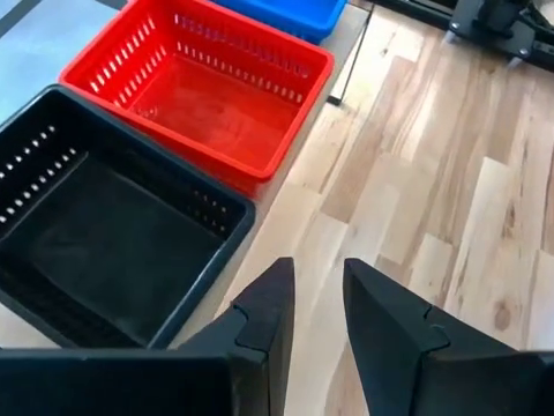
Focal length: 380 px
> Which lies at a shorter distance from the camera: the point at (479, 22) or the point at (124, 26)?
the point at (124, 26)
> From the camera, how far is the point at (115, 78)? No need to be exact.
0.29m
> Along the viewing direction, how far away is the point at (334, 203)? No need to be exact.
0.45m
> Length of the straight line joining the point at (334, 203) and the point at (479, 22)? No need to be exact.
0.39m
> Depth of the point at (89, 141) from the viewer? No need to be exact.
0.27m
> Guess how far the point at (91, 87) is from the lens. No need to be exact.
0.27m
